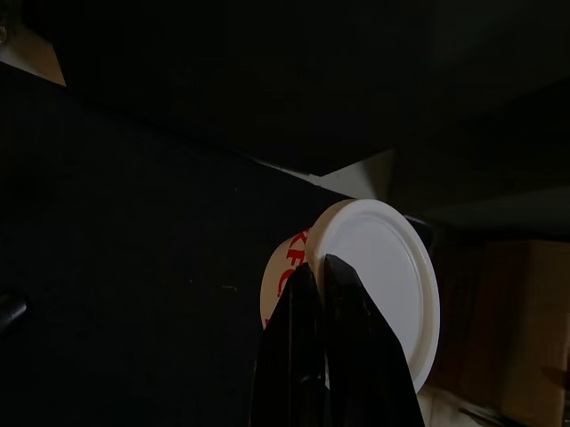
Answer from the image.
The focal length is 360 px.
Measure how much further back the point at (x=243, y=175) is relative to the point at (x=101, y=196).
=> 12.6 centimeters.
Find the depth of the point at (x=108, y=281).
=> 65.3 centimeters.
Estimate the distance that separates the point at (x=298, y=277) and the point at (x=223, y=149).
=> 71.7 centimeters.
